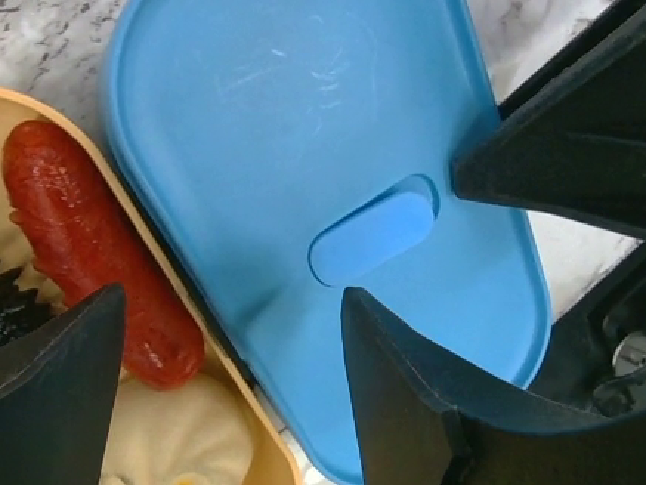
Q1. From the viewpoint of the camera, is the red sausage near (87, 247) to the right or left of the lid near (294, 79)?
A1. left

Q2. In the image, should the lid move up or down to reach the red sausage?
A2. down

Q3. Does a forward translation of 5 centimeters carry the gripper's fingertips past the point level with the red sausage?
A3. yes

